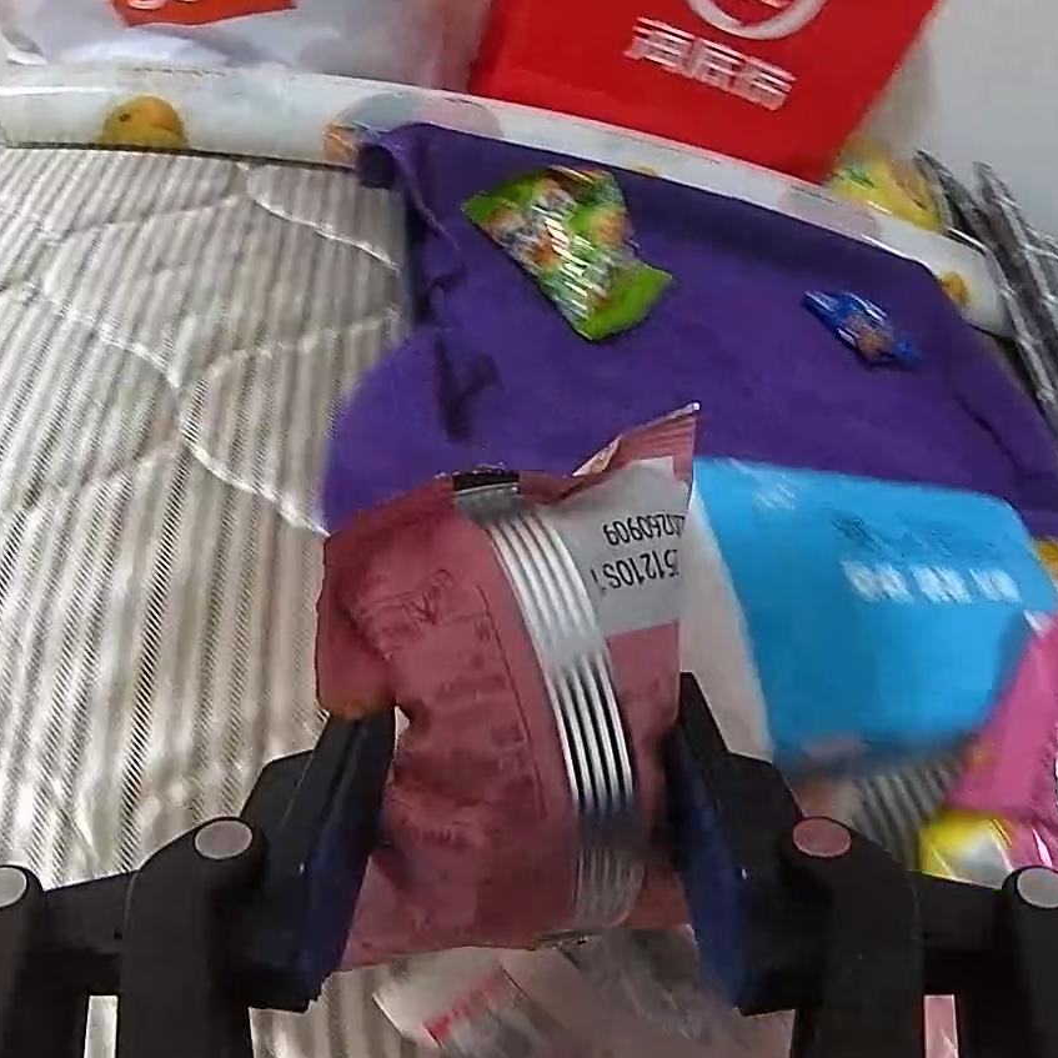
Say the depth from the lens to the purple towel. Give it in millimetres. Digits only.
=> 275
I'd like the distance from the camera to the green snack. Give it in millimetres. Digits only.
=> 300
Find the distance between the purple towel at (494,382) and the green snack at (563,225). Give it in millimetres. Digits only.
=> 79
